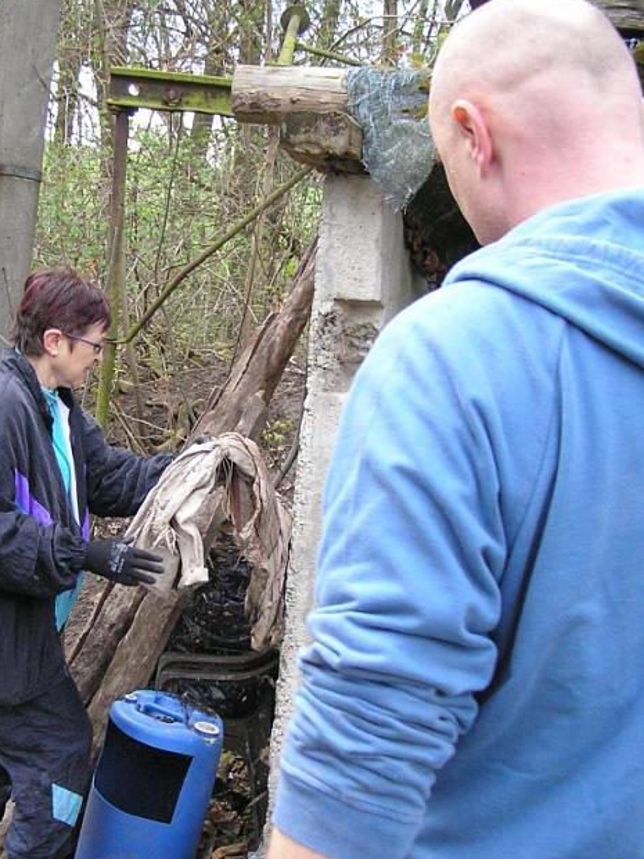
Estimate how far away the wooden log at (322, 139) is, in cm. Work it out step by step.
Edge pixels: (279, 142), (362, 142)
True span ≈ 23.7 cm
Apparent span = 362 − 279 = 83 px
Focal length ≈ 1010 px
Distance = focal length × true span / apparent span = 1010 × 23.7 / 83 = 288.4 cm
